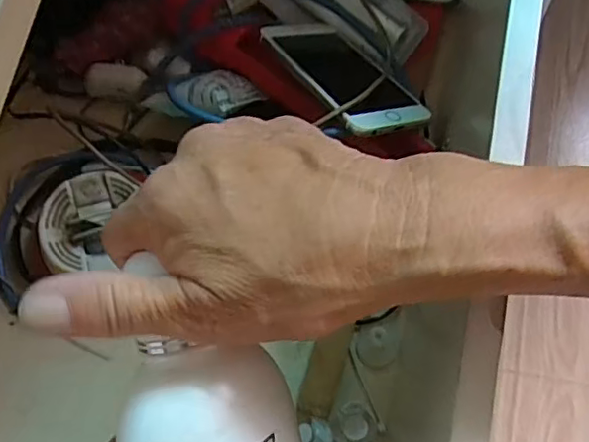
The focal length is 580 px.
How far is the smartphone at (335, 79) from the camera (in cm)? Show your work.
Edge pixels: (261, 28), (427, 122)
True size across the line of sight ≈ 13.4 cm
Size in pixels = √((427 − 261)² + (122 − 28)²) = 191 px
Depth = focal length × true size ÷ size in pixels = 580 × 13.4 ÷ 191 = 40.7 cm
